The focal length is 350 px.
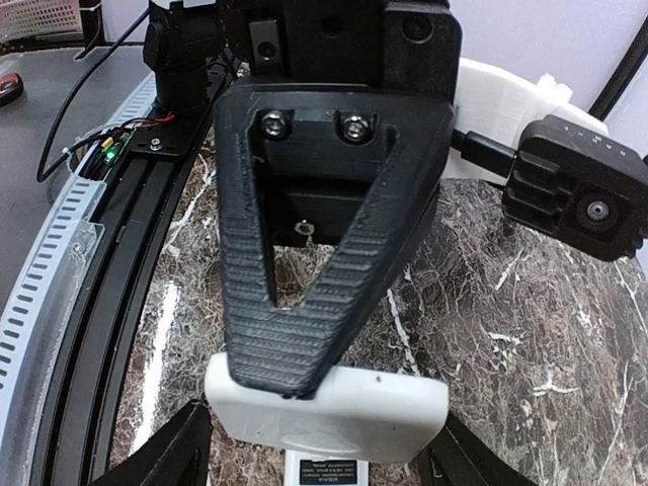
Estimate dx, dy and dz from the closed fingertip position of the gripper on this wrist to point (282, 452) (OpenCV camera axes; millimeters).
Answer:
(-21, 87, 109)

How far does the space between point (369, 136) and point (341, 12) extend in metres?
0.035

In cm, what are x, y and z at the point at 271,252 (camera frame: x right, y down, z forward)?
(-0.9, 0.2, 7.3)

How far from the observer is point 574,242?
94 millimetres

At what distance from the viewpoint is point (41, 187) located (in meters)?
0.281

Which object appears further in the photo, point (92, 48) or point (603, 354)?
point (92, 48)

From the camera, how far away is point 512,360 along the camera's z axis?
0.272m

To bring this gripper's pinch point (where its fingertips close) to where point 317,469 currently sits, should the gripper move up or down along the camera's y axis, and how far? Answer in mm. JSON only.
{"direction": "down", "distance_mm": 88}

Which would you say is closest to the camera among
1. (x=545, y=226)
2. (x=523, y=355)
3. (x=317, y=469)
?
(x=545, y=226)

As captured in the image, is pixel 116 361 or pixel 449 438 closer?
pixel 449 438

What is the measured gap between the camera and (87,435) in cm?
17.7

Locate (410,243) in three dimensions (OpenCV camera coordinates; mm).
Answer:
(23, 0, 83)

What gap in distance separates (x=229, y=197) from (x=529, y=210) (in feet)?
0.296

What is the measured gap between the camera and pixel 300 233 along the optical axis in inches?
4.00

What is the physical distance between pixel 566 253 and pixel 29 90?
0.816 m

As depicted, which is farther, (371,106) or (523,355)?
(523,355)

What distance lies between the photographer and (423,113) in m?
0.078

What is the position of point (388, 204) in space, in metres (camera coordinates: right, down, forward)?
(0.015, -0.008, 0.070)

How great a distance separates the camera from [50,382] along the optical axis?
189 millimetres

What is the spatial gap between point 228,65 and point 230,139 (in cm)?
42.4

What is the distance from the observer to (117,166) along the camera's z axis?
1.044ft

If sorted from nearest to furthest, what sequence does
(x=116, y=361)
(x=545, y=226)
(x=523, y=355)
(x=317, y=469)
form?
(x=545, y=226) → (x=317, y=469) → (x=116, y=361) → (x=523, y=355)

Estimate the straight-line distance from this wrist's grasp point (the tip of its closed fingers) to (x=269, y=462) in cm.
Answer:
14.2

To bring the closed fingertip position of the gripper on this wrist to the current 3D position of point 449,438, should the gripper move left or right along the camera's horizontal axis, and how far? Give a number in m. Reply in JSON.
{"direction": "right", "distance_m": 0.033}

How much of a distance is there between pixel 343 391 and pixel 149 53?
0.377 meters

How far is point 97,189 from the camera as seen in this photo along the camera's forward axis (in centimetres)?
29.2

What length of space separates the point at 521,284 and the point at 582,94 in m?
0.546
